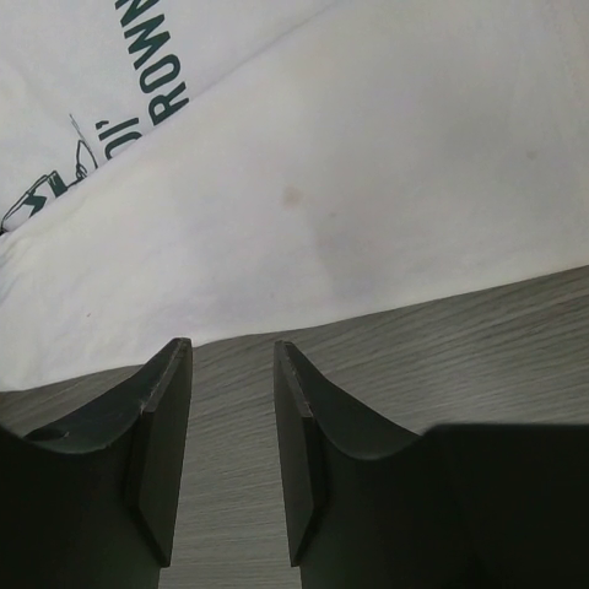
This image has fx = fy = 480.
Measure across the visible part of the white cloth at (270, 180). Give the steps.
True span ~ 13.3 cm
Opposite edges: (244, 65), (304, 326)
Span in the image = sqrt((304 - 244)**2 + (326 - 65)**2) = 268 px
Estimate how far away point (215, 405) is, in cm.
30.1
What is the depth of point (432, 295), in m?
0.212
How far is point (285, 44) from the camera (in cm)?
22.4
